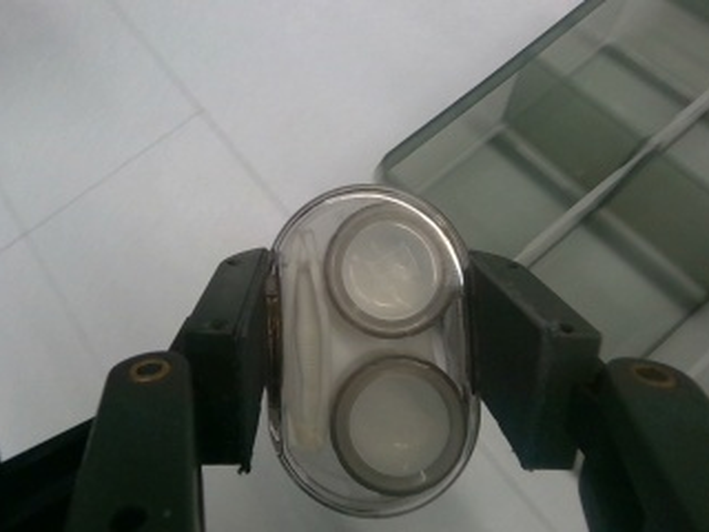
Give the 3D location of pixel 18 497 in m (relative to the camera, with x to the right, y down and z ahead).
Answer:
(-0.043, 0.030, 0.058)

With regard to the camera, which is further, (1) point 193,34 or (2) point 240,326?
(1) point 193,34

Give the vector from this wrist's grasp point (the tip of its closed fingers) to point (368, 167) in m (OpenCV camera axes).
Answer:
(0.004, -0.046, 0.083)

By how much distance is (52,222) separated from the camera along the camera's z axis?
0.196 meters

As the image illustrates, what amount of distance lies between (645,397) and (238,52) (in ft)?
0.706

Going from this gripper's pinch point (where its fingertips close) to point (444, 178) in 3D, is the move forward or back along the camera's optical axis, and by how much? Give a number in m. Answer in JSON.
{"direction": "forward", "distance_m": 0.077}

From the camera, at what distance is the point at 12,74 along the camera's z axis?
0.225 m

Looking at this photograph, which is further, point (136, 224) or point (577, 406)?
point (136, 224)

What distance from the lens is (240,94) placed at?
0.696ft

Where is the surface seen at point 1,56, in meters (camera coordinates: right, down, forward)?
(-0.178, -0.105, 0.229)

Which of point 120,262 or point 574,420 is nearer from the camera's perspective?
point 574,420

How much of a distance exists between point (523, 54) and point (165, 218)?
14.6cm

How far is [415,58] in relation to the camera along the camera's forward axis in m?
0.212

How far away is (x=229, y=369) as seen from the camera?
0.071 m

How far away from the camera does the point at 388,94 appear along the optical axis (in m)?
0.207

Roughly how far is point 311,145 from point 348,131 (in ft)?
0.055

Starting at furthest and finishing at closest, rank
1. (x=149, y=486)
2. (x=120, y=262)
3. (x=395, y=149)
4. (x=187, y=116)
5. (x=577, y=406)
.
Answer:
(x=187, y=116)
(x=120, y=262)
(x=395, y=149)
(x=577, y=406)
(x=149, y=486)

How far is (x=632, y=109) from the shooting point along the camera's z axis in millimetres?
195

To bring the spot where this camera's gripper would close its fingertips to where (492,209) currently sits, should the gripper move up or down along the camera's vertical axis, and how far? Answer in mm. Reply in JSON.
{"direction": "up", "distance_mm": 28}

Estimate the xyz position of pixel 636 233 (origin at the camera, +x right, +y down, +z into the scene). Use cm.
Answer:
(10.0, -1.1, 17.7)

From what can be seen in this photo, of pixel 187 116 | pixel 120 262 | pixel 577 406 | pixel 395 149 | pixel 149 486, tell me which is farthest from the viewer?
pixel 187 116

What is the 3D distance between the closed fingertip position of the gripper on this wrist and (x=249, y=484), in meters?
0.089

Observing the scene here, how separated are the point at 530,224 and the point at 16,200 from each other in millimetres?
214

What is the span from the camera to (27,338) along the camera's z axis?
180mm

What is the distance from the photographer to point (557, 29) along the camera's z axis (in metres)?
0.162

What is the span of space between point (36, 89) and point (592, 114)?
23.9cm

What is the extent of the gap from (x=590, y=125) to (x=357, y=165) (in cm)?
8.3
